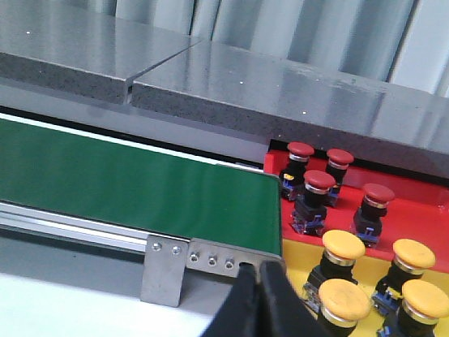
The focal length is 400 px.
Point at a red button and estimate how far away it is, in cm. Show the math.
Pixel: (301, 149)
Edge pixels: (289, 145), (312, 153)
Size in pixels = sqrt((312 - 289)**2 + (153 - 145)**2) = 24 px
Real size ~ 3.4 cm
Distance from the camera = focal length * real size / size in pixels = 400 * 3.4 / 24 = 56.7 cm
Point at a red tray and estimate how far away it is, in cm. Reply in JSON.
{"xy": [431, 214], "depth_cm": 62.2}
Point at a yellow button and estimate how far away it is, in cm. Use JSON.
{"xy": [344, 300], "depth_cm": 28.2}
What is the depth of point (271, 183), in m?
0.444
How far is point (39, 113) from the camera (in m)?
0.627
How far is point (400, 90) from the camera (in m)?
1.106
